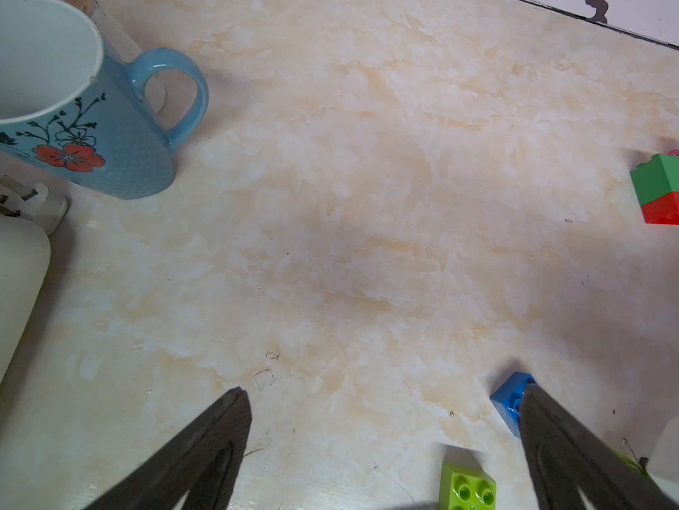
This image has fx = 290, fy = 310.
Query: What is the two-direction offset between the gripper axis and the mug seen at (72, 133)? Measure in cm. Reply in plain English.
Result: Translate 16.5 centimeters to the left and 6.9 centimeters up.
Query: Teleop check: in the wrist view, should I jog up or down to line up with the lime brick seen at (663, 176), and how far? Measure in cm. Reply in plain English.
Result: 1.7 centimeters up.
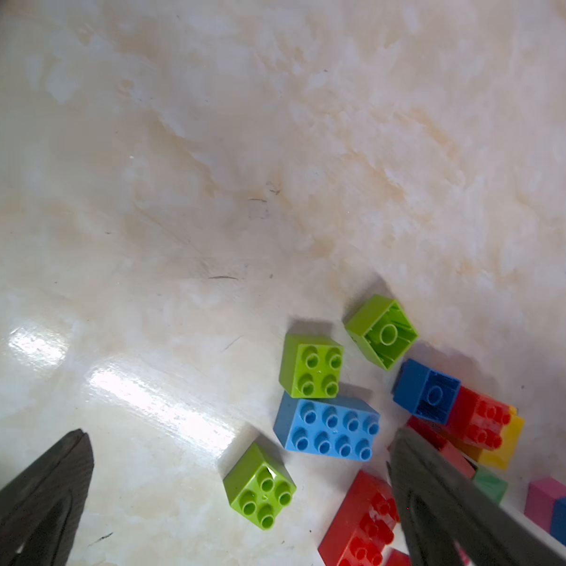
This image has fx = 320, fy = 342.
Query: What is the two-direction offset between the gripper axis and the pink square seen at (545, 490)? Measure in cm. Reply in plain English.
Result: Translate 27.8 centimeters to the right and 20.4 centimeters down.
